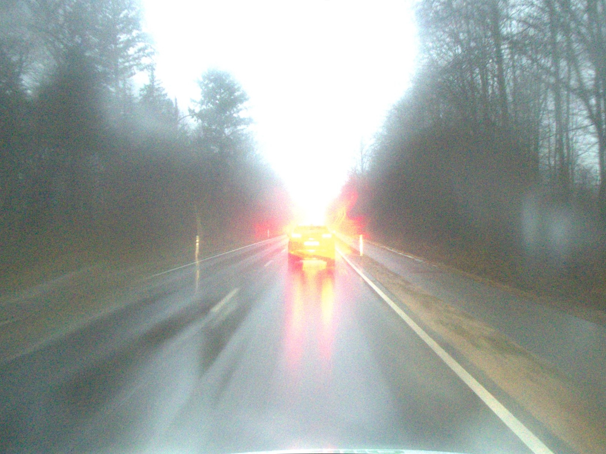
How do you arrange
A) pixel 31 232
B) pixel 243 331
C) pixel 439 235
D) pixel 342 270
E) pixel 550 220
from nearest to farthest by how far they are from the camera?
pixel 243 331 < pixel 342 270 < pixel 550 220 < pixel 31 232 < pixel 439 235

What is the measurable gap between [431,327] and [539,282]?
52.1 feet

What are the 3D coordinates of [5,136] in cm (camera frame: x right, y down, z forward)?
(-1058, -306, 2215)

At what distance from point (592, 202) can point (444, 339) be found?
14.8 metres

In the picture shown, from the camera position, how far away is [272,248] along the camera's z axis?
2150cm

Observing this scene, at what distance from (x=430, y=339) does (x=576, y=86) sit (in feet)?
56.0

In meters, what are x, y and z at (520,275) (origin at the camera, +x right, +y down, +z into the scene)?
(8.76, 1.87, 24.40)

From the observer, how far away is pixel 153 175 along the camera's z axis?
141 ft

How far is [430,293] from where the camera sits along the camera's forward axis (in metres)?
14.5

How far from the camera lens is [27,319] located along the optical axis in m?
11.0

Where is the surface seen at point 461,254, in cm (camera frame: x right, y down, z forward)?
(942, 156, 3610)

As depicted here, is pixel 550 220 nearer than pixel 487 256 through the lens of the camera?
Yes

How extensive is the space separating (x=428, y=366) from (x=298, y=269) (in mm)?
14829

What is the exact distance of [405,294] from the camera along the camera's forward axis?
46.9 ft

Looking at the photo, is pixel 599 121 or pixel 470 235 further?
pixel 470 235

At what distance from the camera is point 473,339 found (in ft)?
27.8

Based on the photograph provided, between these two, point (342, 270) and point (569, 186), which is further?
point (569, 186)

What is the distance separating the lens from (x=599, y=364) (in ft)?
24.2

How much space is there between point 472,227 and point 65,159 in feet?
70.2

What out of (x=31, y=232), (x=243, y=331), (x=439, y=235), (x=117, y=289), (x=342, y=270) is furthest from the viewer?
(x=439, y=235)

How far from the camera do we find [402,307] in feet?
37.3

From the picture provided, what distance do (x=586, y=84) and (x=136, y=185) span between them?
98.6 feet

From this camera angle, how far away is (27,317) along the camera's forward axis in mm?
11035
